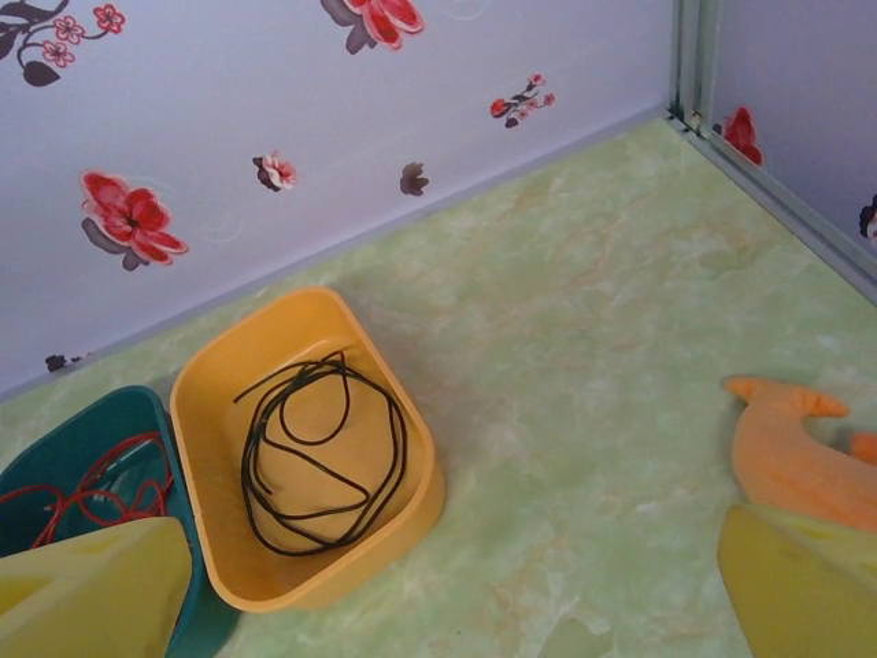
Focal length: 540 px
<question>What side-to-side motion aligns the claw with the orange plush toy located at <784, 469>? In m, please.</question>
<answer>right: 0.179</answer>
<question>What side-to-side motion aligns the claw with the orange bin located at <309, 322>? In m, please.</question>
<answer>left: 0.123</answer>
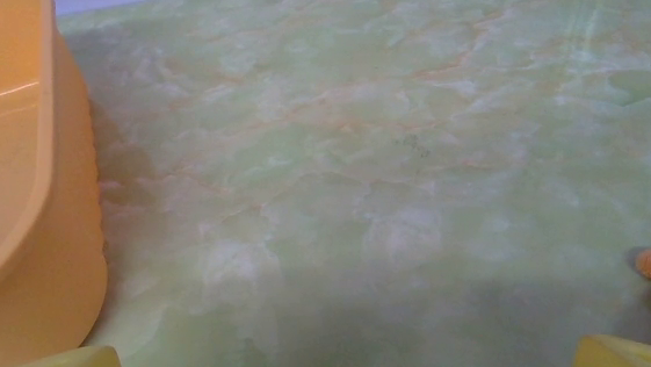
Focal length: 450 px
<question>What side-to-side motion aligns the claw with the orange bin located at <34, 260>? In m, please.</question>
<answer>left: 0.093</answer>
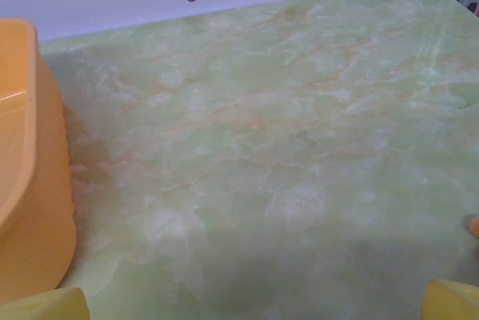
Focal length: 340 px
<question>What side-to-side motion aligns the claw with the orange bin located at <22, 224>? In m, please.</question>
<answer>left: 0.094</answer>
